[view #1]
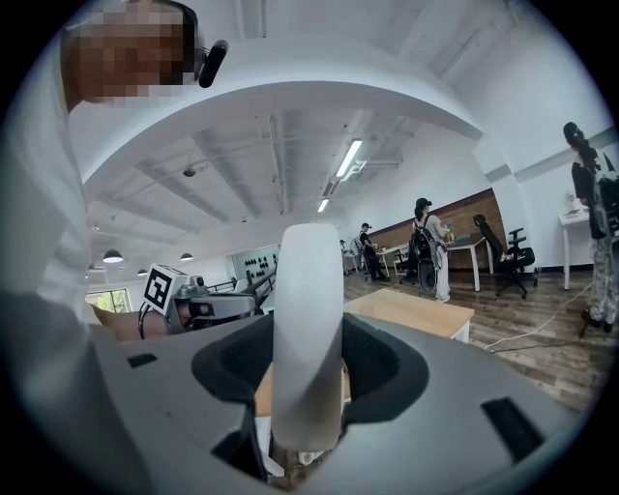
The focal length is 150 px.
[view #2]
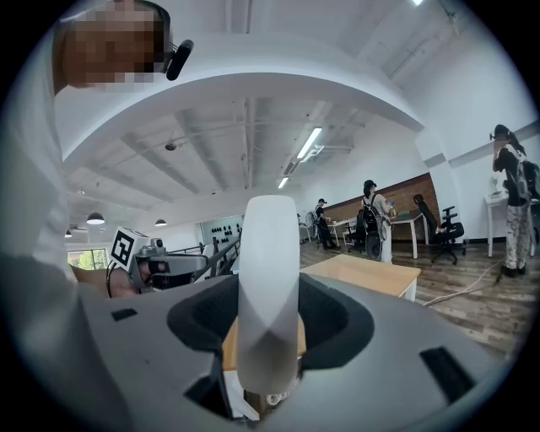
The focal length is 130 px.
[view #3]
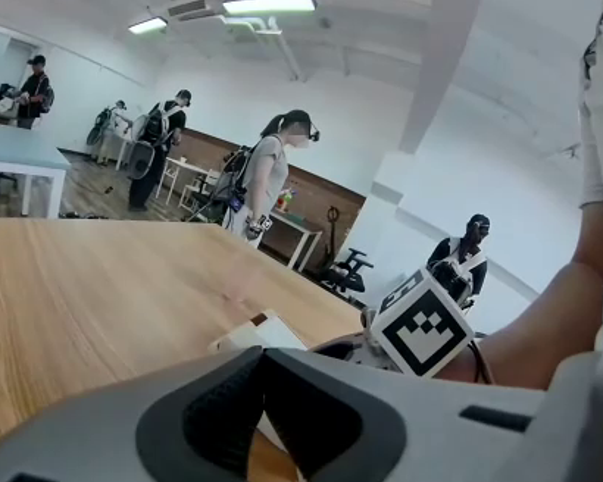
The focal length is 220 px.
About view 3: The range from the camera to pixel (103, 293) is 27cm.
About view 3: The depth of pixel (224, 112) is 359cm.
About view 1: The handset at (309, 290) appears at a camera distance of 9cm.
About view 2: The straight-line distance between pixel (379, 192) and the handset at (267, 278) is 384cm.
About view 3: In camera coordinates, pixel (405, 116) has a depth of 286cm.
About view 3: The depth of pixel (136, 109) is 397cm.
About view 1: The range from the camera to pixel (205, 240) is 561cm.
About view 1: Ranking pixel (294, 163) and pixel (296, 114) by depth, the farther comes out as pixel (294, 163).
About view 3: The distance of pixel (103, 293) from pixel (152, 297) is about 9cm.
